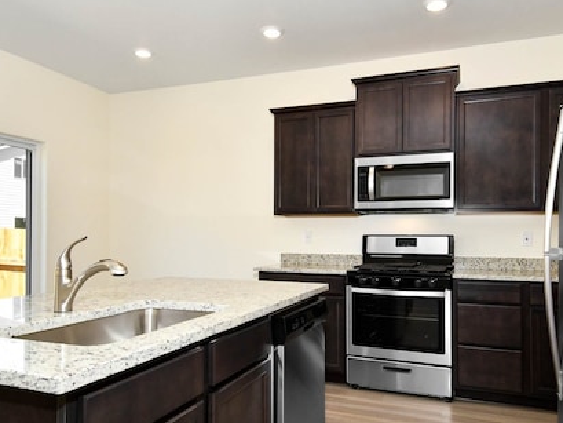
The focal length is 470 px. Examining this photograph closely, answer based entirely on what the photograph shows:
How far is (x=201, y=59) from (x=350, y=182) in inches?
67.6

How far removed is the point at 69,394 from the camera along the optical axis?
0.97 m

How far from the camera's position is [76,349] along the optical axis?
3.69 ft

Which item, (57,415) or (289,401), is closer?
(57,415)

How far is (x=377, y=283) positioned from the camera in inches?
140

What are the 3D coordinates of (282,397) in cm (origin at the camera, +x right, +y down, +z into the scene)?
(1, 76, 187)

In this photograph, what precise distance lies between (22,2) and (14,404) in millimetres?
3041

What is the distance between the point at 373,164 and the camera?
3.82 meters

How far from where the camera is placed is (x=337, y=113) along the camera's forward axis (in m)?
4.02

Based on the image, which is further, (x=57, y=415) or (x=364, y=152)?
(x=364, y=152)

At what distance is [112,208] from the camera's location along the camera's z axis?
528 centimetres

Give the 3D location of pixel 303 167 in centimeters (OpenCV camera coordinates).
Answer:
(20, -38, 414)

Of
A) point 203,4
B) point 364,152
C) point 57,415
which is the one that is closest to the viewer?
point 57,415

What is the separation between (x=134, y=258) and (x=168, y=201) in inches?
29.8

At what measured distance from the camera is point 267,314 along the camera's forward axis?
1845 mm

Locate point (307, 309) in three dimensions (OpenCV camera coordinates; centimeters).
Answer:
(12, 45, 213)

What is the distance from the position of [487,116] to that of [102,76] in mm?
3592

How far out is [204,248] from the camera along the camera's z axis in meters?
4.85

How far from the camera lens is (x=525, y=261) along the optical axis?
365 cm

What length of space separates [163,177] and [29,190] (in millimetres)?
1277

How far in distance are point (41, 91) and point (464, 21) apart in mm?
3685

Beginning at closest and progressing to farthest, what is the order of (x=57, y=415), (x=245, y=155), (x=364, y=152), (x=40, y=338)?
(x=57, y=415)
(x=40, y=338)
(x=364, y=152)
(x=245, y=155)

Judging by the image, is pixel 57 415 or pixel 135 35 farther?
pixel 135 35
